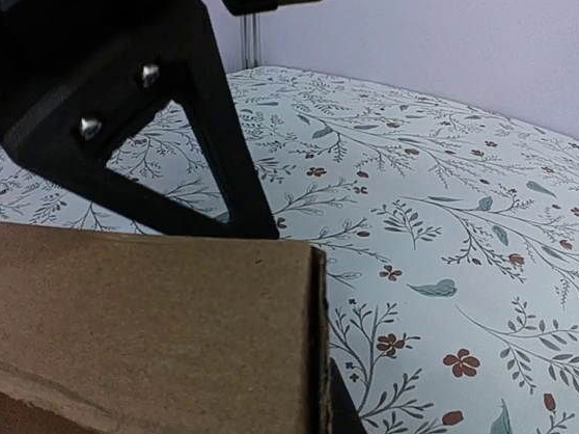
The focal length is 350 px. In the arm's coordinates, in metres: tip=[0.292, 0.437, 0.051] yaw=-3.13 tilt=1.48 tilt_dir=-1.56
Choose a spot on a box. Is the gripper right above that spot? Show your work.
Box: pixel (109, 336)
Going straight down, the gripper lands at: (307, 372)
Gap right in the image ~ -0.032 m
Gap up in the image ~ -0.024 m (measured in the arm's xy plane; from this camera angle, the point appears above the landing spot)
Image right, in the arm's axes = (cos(yaw), sin(yaw)) = (cos(-3.13), sin(-3.13)) = (-1.000, -0.012)
Image up, in the arm's axes = (-sin(yaw), cos(yaw)) = (0.012, -1.000)
Move = gap right * image right + gap up * image up = -0.032 * (-1.000, -0.012) + (-0.024) * (0.012, -1.000) = (0.032, 0.024) m
Target = tip + move = (0.292, 0.437) + (0.032, 0.024) = (0.324, 0.461) m
Length of the move = sqrt(0.032**2 + 0.024**2) = 0.040 m
Lined up (within 0.02 m)? 0.040 >= 0.02, so no
